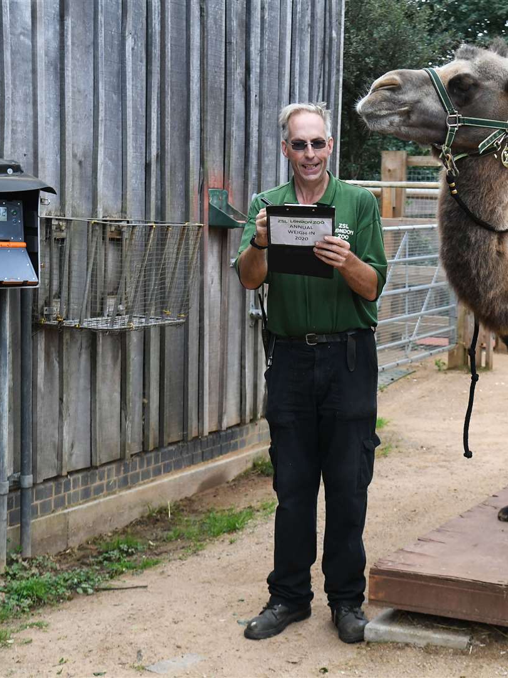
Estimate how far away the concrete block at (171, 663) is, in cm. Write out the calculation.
Edges: (147, 670), (201, 656)
Actual size ≈ 23.6 cm
Size in pixels = √((201 - 147)² + (670 - 656)²) = 56 px
Focal length ≈ 1000 px
Distance = focal length · actual size / size in pixels = 1000 · 23.6 / 56 = 421.4 cm
